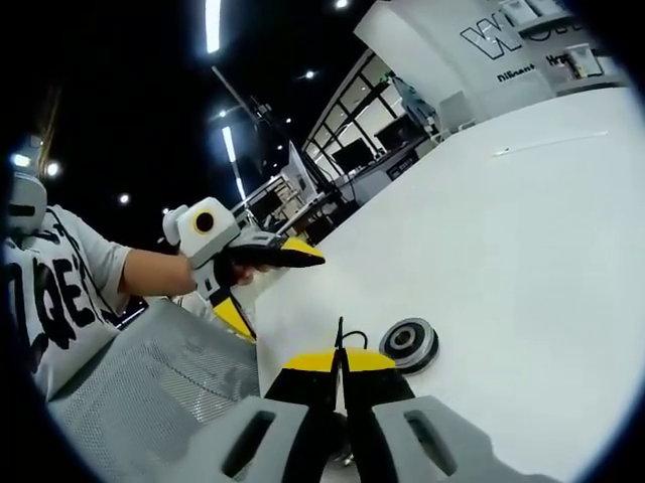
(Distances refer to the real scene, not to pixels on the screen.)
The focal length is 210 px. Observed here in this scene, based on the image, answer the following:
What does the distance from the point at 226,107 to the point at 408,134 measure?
2478mm

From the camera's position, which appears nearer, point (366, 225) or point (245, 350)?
point (245, 350)

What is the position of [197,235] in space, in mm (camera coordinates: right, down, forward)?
(-153, -12, 208)

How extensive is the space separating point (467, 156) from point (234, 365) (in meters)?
0.67

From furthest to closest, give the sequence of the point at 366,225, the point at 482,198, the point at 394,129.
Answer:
the point at 394,129 → the point at 366,225 → the point at 482,198

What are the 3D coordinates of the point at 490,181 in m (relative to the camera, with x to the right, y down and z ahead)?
(0.255, -0.105, 0.261)

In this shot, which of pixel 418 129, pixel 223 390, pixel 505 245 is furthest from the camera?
pixel 418 129

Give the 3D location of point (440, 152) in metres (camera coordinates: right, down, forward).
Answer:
(0.412, -0.357, 0.673)

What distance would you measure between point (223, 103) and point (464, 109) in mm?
2945

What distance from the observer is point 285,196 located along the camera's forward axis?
451.4cm

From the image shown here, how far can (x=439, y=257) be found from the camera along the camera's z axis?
0.704 feet

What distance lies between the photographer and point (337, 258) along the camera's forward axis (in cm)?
44.7

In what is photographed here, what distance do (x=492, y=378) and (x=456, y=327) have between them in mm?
54

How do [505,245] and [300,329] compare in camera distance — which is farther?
[300,329]

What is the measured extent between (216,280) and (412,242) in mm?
256

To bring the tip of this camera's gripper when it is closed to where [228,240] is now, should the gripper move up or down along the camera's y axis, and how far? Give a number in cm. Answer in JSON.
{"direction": "up", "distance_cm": 6.9}

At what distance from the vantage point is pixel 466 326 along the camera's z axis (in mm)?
122

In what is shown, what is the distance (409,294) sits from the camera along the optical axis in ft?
0.65

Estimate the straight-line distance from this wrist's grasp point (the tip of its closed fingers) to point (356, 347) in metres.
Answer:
0.07

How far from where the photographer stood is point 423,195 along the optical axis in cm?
41.8

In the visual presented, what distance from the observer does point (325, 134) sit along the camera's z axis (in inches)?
175.31

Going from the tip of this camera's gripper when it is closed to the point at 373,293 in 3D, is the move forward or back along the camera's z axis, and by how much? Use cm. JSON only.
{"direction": "forward", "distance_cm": 12.0}

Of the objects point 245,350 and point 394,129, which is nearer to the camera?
point 245,350

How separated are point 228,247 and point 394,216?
0.33 meters

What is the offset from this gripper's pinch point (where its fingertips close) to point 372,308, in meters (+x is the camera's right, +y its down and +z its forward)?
(0.040, 0.005, 0.096)

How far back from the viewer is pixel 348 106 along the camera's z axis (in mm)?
3465

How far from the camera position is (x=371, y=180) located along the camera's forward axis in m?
2.17
